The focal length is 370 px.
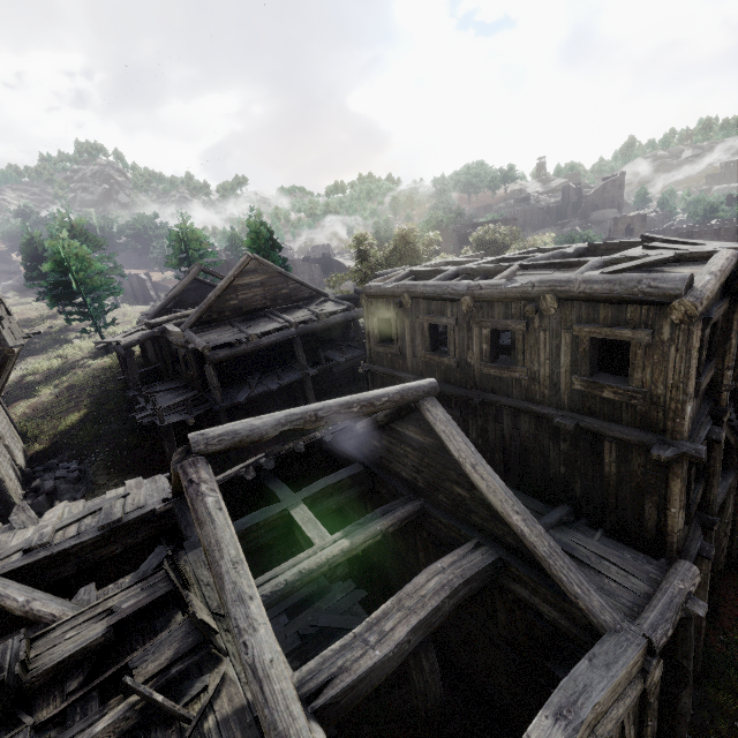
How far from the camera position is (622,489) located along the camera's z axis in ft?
25.6

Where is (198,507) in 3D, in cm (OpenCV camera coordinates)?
(-245, 200, 532)

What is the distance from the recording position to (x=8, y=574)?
809 centimetres

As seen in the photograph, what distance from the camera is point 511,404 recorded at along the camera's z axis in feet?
30.2

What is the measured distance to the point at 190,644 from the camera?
564 centimetres

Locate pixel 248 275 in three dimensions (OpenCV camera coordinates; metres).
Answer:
(-6.38, -4.98, 19.55)

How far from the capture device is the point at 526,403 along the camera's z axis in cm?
897

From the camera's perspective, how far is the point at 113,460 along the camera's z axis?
18.4 metres

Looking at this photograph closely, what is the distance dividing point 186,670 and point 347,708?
8.05ft

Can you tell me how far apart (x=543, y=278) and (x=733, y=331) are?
12.3 ft

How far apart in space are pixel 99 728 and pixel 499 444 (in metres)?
9.00

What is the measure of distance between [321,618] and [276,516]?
479 centimetres

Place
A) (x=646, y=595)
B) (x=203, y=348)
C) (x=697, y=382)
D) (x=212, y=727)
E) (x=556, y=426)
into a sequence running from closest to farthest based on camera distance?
(x=212, y=727)
(x=646, y=595)
(x=697, y=382)
(x=556, y=426)
(x=203, y=348)

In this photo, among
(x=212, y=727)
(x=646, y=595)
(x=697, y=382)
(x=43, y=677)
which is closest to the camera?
(x=212, y=727)

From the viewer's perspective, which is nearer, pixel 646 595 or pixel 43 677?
pixel 43 677

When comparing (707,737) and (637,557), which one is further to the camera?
(707,737)

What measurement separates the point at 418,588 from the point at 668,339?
613 centimetres

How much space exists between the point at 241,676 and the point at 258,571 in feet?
23.9

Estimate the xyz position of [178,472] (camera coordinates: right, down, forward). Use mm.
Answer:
(-2970, 1606, 5742)

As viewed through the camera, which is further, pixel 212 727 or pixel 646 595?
pixel 646 595

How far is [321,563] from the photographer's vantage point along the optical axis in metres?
7.32

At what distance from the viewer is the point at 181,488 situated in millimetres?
7508

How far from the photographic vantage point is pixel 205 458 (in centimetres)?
594
